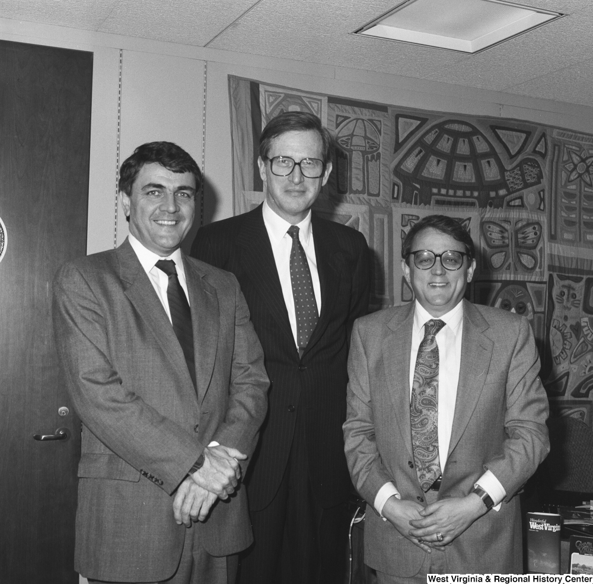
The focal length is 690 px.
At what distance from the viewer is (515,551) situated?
2016 millimetres

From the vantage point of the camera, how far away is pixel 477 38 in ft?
11.7

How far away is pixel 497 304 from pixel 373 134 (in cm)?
129

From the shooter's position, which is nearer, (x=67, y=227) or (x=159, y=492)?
(x=159, y=492)

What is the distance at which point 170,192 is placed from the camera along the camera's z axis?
6.88 ft

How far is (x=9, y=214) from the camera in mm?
3127

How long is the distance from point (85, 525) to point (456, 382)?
3.71 feet

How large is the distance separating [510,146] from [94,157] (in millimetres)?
2544

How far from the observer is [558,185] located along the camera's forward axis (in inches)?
177

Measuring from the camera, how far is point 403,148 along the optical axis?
400 cm

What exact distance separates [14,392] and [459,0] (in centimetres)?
271

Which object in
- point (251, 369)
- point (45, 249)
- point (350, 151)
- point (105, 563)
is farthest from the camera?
point (350, 151)

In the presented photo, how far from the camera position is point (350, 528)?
2.59 meters

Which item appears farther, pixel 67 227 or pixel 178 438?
pixel 67 227

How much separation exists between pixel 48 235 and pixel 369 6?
1.78 metres

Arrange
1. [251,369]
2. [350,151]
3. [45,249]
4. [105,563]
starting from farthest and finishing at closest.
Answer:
1. [350,151]
2. [45,249]
3. [251,369]
4. [105,563]

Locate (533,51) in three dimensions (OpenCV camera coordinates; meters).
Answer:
(1.25, -1.26, 3.61)

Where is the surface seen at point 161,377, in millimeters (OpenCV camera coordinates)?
(-373, 238, 1896)

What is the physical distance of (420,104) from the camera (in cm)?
408

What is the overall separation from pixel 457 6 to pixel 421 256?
1675 millimetres

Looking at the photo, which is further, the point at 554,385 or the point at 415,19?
the point at 554,385

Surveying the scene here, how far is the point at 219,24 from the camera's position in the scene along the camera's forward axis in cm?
320

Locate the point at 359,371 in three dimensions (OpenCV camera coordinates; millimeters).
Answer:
(200, 254, 2195)
